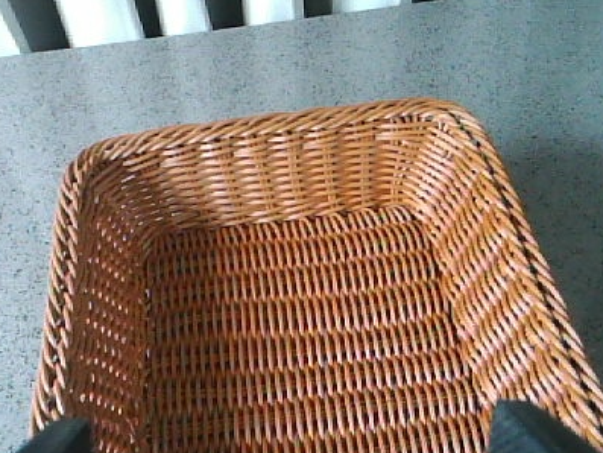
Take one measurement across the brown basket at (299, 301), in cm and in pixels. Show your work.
True span: about 24.4 cm
Edges: (38, 382), (596, 382)
Apparent span = 596 - 38 = 558 px
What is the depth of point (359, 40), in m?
0.611
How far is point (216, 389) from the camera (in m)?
0.391
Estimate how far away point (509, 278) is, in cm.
37.5
